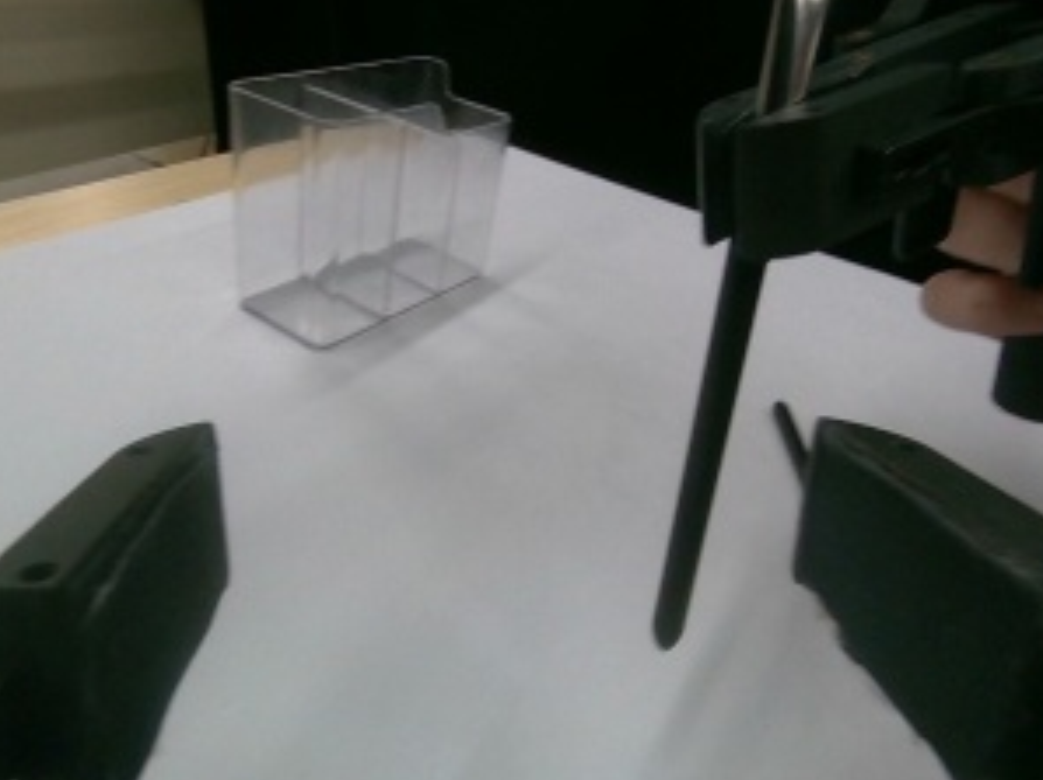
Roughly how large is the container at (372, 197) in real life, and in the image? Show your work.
Real size ~ 12.3 cm
Opposite edges: (367, 66), (375, 324)
Size in the image = sqrt((375 - 367)**2 + (324 - 66)**2) = 258 px
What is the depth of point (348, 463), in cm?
27.8
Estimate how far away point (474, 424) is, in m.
0.307
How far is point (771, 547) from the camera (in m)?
0.271
